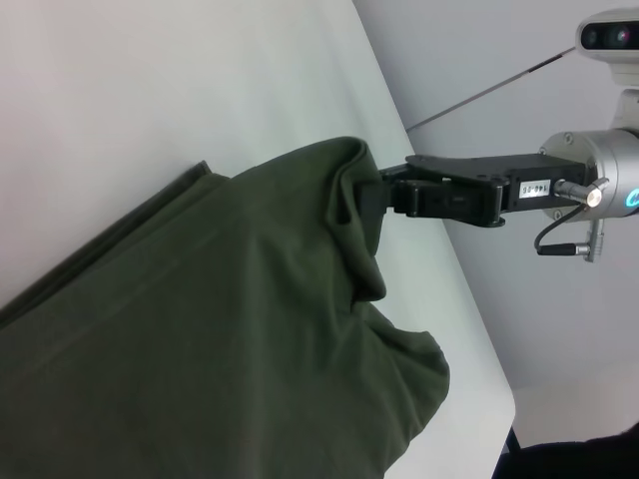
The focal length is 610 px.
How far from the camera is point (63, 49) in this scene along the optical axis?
32.5cm

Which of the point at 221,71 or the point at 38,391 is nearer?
the point at 38,391

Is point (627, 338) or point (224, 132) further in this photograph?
point (627, 338)

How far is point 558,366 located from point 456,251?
192mm

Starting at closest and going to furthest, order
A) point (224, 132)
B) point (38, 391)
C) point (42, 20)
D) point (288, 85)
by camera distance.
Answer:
1. point (38, 391)
2. point (42, 20)
3. point (224, 132)
4. point (288, 85)

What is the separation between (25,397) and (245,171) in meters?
0.241

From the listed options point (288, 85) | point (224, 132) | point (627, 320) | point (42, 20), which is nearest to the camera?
point (42, 20)

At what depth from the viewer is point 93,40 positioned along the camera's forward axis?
0.347m

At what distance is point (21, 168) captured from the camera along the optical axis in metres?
0.276

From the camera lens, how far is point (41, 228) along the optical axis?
0.274 metres

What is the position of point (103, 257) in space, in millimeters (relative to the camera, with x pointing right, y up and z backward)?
(-98, -7, -285)

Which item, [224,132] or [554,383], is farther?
[554,383]

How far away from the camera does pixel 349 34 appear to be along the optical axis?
0.747 meters

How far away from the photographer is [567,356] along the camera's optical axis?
77.1cm

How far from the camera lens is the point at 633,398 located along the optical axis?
782mm

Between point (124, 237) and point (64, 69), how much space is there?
9.5cm

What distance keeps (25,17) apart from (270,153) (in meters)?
0.202

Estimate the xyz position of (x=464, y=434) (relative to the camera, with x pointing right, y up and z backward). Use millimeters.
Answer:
(150, -188, -603)

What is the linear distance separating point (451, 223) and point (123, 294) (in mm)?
603

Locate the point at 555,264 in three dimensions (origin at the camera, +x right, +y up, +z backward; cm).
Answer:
(30.6, -2.7, -77.1)

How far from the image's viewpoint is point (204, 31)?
1.489 feet

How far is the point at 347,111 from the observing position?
2.129ft

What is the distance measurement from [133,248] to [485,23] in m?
0.612
